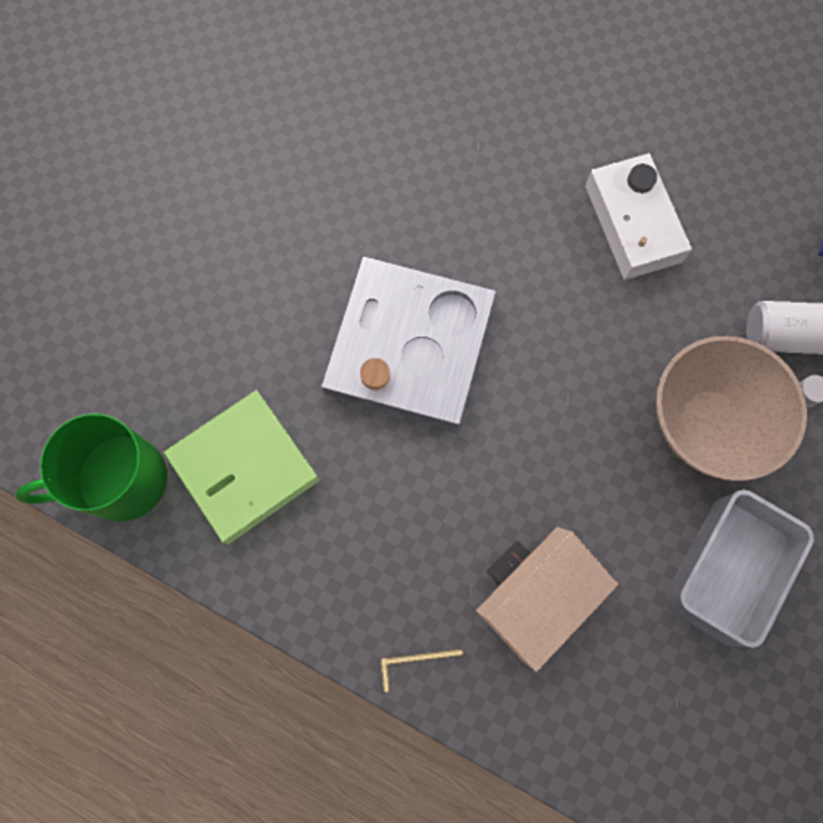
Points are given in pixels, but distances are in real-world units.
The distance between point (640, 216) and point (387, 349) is 316 mm.
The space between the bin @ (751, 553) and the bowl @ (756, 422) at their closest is 10 mm.
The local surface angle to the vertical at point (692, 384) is 49°.
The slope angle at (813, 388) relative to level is 1°.
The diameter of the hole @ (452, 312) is 51 mm.
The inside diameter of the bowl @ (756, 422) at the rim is 140 mm.
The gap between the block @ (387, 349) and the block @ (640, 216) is 149 mm.
